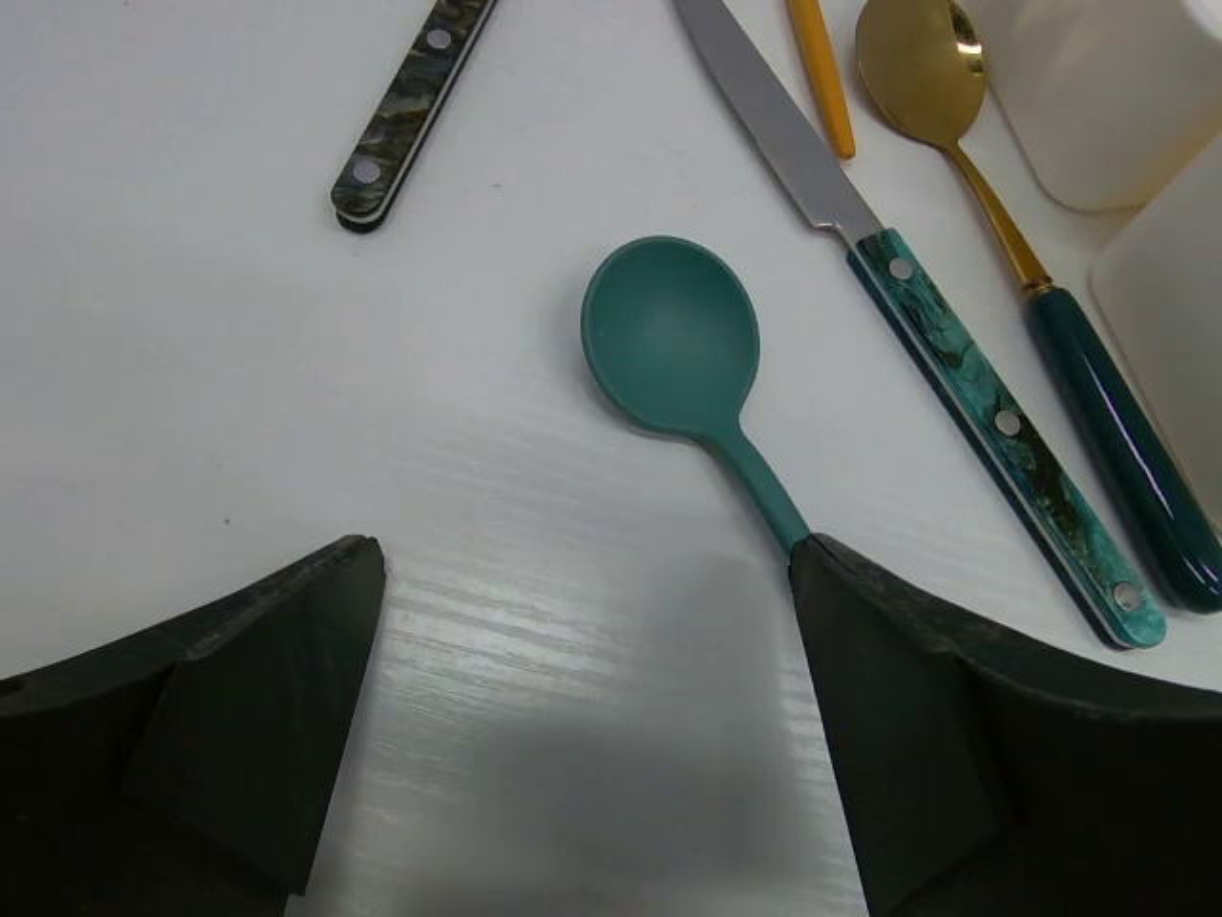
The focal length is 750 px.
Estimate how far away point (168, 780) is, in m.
0.081
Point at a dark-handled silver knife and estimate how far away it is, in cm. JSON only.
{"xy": [363, 195], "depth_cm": 17.4}
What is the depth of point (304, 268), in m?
0.171
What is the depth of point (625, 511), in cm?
16.1
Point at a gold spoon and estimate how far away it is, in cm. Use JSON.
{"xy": [919, 48], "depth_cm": 20.1}
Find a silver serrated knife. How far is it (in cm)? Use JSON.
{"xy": [1110, 591], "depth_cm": 16.5}
